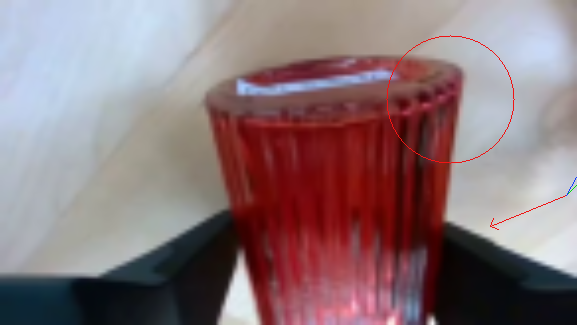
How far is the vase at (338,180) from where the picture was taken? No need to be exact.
63 millimeters.
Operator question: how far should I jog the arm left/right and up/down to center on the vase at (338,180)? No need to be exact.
0 millimeters right, 31 millimeters up.
